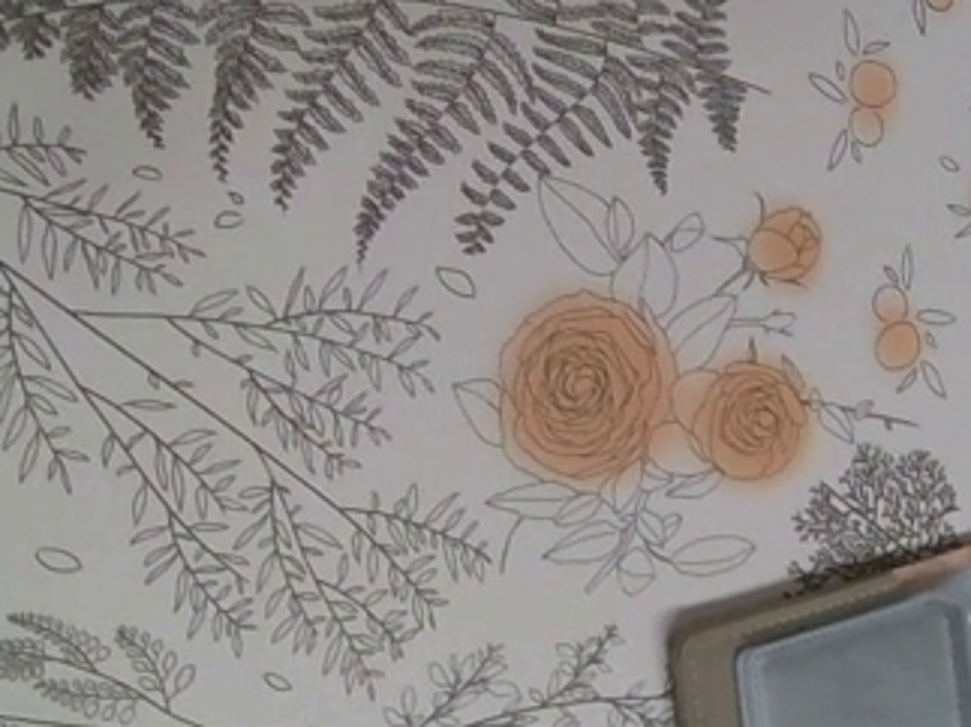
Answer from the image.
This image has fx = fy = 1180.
As viewed by the camera, the card holder at column 713, row 707 sits, relative to the gripper fingers, on the right.
The vertical direction in the image that takes the gripper toward the card holder at column 713, row 707 is down.
